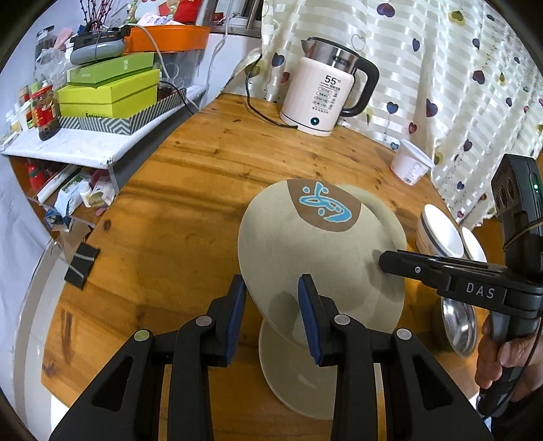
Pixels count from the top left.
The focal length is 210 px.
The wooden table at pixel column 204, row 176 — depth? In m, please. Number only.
0.27
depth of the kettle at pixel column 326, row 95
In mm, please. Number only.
384
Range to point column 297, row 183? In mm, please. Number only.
177
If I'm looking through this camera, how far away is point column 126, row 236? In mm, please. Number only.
188
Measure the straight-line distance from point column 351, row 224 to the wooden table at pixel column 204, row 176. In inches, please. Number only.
8
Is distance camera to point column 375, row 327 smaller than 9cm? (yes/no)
No.
